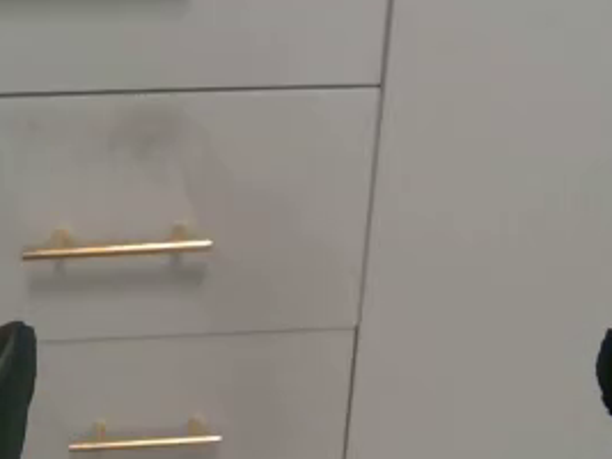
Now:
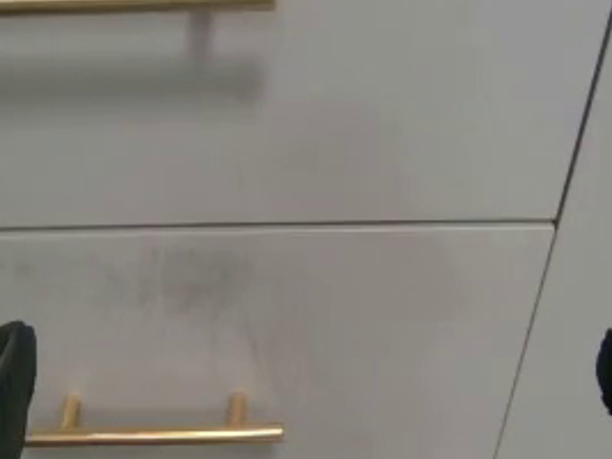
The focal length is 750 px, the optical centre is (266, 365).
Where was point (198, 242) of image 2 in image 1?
[149, 101]
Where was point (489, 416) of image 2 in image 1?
[353, 243]
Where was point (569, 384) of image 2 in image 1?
[403, 214]
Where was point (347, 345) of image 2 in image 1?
[250, 183]
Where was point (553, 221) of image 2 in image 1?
[378, 85]
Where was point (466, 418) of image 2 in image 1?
[337, 245]
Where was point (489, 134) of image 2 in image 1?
[326, 23]
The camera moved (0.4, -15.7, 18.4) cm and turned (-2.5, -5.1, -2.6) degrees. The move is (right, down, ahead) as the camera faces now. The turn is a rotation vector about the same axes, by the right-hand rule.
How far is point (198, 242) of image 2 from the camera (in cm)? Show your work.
In image 1: (149, 101)
Lens distortion: small
Without the rotation = (149, 101) rotated by (2.5, 5.1, 2.6) degrees = (228, 63)
Disparity in y = 63 - 242 = -179 px
Pixels from centre = 63 - 365 = -302 px
Depth = (focal length · move down - pixels from centre · move ahead) / disparity = (750 · (-15.7) - (-302) · 18.4) / (-179) = (-11775 - (-5556.8)) / (-179) = -6218.2 / (-179) = 34.7 cm
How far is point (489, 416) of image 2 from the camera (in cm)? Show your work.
In image 1: (353, 243)
Lens distortion: small
Without the rotation = (353, 243) rotated by (2.5, 5.1, 2.6) degrees = (429, 213)
Disparity in y = 213 - 416 = -203 px
Pixels from centre = 213 - 365 = -152 px
Depth = (focal length · move down - pixels from centre · move ahead) / disparity = (750 · (-15.7) - (-152) · 18.4) / (-203) = (-11775 - (-2796.8)) / (-203) = -8978.2 / (-203) = 44.2 cm
